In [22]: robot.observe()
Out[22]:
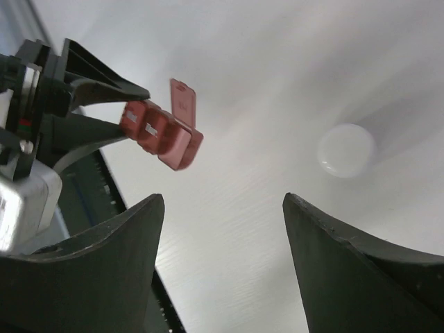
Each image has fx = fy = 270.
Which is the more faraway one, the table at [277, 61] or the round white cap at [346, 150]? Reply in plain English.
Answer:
It's the table.
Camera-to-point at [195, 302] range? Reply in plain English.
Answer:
The point at [195, 302] sits about 378 millimetres away.
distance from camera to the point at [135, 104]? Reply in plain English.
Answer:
Roughly 258 millimetres.
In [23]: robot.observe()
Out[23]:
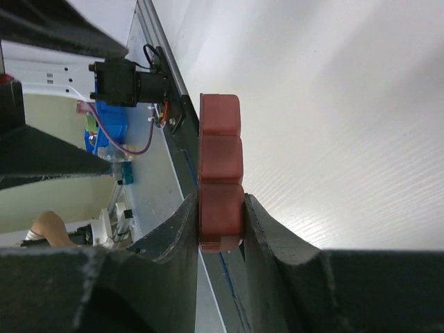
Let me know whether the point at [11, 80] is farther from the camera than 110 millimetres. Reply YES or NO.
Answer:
YES
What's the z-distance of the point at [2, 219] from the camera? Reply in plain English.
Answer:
It's 1829 millimetres away.
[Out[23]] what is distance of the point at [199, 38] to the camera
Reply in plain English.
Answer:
Approximately 461 millimetres.
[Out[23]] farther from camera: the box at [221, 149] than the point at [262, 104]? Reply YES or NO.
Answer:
NO
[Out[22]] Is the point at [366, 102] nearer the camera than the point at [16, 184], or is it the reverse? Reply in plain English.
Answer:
The point at [16, 184] sits closer.
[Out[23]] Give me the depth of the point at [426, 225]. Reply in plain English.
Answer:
I'd say 204 millimetres.
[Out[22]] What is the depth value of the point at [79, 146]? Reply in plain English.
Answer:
The point at [79, 146] sits about 221 millimetres away.
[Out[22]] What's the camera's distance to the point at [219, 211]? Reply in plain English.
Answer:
It's about 364 millimetres away.
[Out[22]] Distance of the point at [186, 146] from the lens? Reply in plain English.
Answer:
Roughly 236 millimetres from the viewpoint.
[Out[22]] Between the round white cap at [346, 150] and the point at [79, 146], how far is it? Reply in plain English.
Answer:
About 222 millimetres.
